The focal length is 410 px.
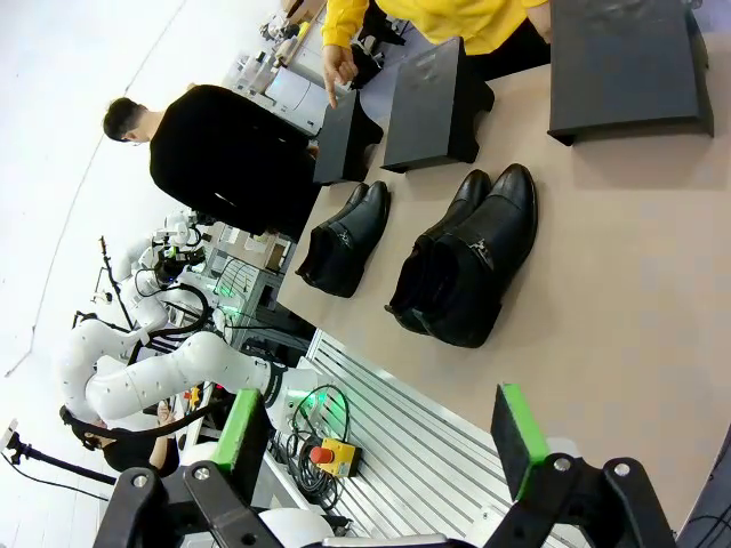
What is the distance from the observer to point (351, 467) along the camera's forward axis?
2.916ft

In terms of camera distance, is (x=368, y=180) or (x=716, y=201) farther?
(x=368, y=180)

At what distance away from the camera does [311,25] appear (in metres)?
3.625

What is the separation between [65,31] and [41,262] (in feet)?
9.346

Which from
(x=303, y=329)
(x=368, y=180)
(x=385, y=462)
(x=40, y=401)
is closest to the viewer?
(x=385, y=462)

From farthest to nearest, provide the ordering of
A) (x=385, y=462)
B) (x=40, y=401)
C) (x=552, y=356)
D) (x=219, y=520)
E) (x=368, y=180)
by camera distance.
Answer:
(x=40, y=401) → (x=368, y=180) → (x=385, y=462) → (x=552, y=356) → (x=219, y=520)

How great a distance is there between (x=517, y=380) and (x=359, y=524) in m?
0.554

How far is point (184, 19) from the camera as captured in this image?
156.26 inches

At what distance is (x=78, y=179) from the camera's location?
3.984m

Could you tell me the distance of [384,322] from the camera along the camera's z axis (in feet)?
2.438

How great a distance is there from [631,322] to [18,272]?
224.48 inches

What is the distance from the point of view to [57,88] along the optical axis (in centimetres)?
350.0

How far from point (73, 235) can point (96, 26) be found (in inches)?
101.44

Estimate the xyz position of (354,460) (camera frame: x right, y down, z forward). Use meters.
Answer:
(-0.027, 0.410, 0.890)

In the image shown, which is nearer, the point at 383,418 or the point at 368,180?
the point at 383,418

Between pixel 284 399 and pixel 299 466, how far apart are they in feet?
0.618

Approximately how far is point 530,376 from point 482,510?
0.887 feet

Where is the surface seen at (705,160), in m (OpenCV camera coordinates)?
(0.375, -0.135, 0.333)

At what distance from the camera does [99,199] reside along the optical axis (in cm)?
417.5

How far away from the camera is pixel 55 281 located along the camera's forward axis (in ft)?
13.484

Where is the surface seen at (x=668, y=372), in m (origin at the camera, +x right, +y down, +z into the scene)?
(0.290, 0.087, 0.316)

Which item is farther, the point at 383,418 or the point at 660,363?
the point at 383,418

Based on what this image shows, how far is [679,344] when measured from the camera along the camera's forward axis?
12.43 inches
